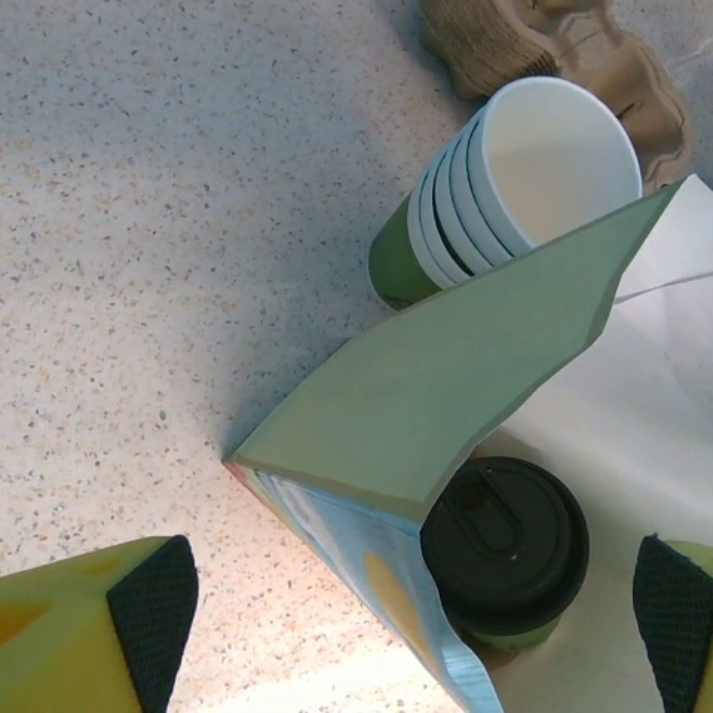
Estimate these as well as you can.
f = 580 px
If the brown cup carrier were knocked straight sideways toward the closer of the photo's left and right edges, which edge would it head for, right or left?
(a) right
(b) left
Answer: (a) right
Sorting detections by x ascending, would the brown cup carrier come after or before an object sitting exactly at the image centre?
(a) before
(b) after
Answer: (b) after
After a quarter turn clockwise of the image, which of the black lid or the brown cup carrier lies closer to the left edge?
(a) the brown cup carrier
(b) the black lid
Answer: (b) the black lid
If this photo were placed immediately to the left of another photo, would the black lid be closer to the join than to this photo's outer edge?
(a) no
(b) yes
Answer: (b) yes
